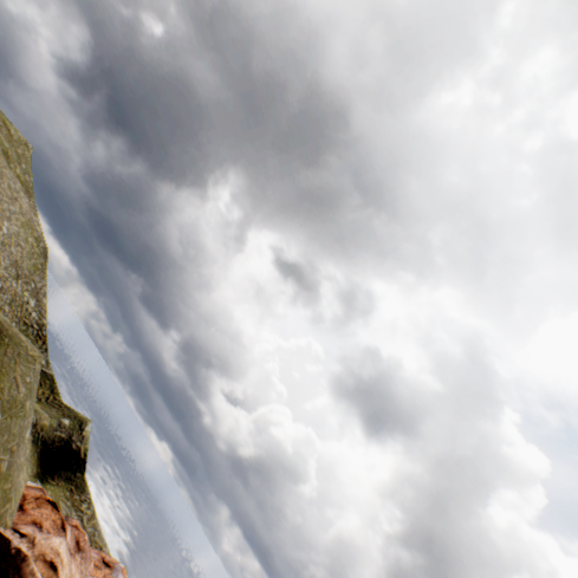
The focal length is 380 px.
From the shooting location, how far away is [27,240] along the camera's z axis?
51908 millimetres

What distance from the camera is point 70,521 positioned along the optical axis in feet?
95.4

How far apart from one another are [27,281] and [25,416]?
106 feet

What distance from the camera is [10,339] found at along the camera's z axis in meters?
23.4

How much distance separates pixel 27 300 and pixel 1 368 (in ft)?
103

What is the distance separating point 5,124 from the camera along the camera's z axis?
65295mm

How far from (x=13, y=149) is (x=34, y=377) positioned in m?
59.8

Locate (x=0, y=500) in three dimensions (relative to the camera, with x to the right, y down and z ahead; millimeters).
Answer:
(-15812, 11302, 21729)

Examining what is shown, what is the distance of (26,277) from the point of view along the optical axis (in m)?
49.2

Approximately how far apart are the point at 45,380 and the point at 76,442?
29.8 ft

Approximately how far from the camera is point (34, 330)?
1890 inches

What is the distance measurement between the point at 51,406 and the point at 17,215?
25.8 metres

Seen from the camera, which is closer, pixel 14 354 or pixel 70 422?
pixel 14 354

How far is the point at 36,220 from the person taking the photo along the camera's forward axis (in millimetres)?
59827

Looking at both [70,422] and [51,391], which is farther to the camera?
[51,391]

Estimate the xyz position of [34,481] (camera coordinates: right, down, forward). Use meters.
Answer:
(-22.12, 16.30, 34.31)

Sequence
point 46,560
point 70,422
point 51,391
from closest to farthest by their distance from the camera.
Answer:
point 46,560, point 70,422, point 51,391

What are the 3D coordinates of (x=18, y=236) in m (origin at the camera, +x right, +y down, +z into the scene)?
(-35.41, -7.16, 48.70)

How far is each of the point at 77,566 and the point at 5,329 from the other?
54.2 ft

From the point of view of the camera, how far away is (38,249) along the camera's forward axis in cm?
5520

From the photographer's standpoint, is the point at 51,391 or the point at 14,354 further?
the point at 51,391

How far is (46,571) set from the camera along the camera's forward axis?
2223cm

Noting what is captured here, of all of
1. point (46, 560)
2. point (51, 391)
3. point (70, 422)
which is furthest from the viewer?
point (51, 391)
